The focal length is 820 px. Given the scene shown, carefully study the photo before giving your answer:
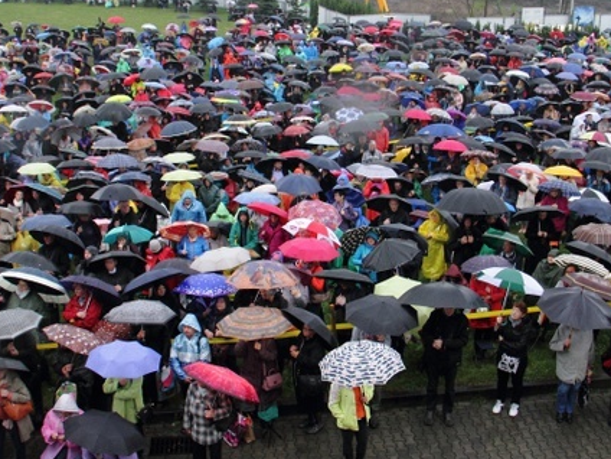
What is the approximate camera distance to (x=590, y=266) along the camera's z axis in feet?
25.5

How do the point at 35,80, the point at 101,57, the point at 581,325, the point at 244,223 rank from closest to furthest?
the point at 581,325 → the point at 244,223 → the point at 35,80 → the point at 101,57

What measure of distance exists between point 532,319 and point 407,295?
1961mm

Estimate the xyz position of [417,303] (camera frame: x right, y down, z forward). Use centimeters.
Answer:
(96, 64, 699)

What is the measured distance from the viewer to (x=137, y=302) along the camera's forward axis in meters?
7.14

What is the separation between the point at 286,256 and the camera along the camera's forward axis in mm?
8396

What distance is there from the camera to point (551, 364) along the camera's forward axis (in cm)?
859

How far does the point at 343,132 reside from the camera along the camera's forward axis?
1357cm

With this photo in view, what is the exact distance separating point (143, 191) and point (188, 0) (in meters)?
39.4

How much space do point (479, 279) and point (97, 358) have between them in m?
3.79

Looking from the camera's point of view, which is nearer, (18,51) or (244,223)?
(244,223)

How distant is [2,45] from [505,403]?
23.0m

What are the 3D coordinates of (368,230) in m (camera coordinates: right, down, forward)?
(0.70, 0.01, 9.11)

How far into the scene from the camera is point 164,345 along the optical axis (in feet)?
25.8

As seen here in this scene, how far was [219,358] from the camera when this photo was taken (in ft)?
24.1

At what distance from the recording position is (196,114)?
600 inches

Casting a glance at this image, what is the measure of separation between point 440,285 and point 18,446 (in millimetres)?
3860

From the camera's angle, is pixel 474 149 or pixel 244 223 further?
pixel 474 149

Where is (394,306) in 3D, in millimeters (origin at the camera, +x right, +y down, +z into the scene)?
(759, 658, 6974)

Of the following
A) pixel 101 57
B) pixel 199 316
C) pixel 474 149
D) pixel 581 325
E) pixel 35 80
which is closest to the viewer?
pixel 581 325

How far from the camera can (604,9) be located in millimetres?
54033

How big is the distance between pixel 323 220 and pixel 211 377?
3.56 metres
